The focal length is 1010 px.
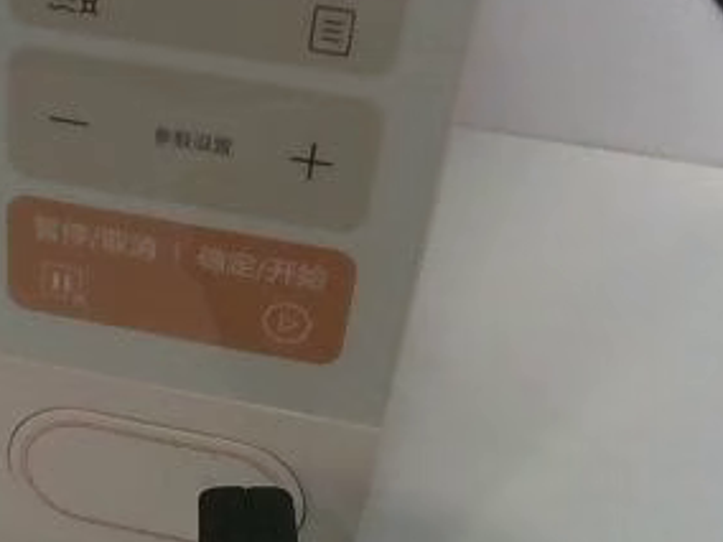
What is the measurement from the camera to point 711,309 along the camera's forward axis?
358mm

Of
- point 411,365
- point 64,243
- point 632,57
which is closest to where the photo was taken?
point 64,243

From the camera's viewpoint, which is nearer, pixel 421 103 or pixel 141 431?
pixel 421 103

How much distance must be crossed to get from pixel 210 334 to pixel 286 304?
0.051 ft

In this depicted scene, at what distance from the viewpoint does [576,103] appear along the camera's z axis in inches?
16.73

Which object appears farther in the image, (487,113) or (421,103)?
(487,113)

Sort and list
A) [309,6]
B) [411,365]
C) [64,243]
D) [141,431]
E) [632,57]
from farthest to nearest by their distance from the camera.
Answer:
[632,57], [411,365], [141,431], [64,243], [309,6]

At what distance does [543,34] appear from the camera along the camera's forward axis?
16.07 inches

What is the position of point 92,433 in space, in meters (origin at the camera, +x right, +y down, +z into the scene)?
(-0.052, 0.032, 0.193)

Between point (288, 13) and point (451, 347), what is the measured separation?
0.608ft

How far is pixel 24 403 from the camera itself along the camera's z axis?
0.19m

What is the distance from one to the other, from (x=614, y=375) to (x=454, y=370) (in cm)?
4.9

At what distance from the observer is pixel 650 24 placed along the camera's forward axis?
0.40 metres

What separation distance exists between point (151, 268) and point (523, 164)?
272 mm

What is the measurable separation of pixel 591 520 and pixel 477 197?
0.15m

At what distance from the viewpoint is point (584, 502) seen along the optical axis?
275mm

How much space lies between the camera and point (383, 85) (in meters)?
0.15

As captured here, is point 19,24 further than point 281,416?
No

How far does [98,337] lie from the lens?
0.18 meters

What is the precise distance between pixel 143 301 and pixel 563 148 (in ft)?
0.96

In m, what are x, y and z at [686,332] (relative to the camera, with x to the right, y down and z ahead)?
(0.102, 0.018, 0.345)

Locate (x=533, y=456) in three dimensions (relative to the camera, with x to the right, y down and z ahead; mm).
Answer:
(45, 49, 286)

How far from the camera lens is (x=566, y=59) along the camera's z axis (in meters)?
0.41
